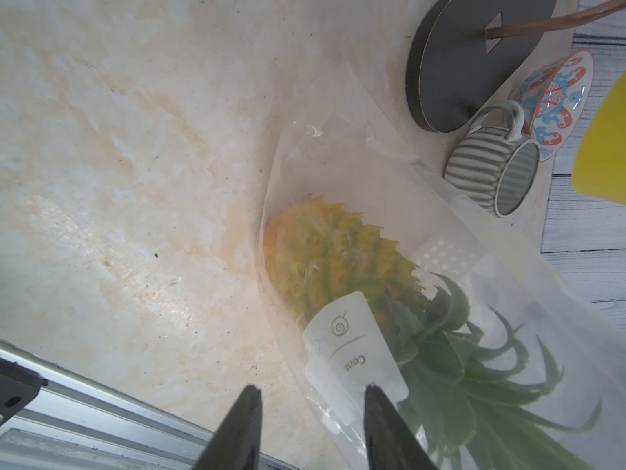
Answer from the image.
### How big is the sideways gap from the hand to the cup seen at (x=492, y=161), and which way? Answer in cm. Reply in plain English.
Measured sideways from the fingers, the position of the cup seen at (x=492, y=161) is 21 centimetres to the right.

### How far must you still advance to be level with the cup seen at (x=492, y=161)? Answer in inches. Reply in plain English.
Projected onto the approach axis, the distance from the fingertips to the cup seen at (x=492, y=161) comes to 10 inches.

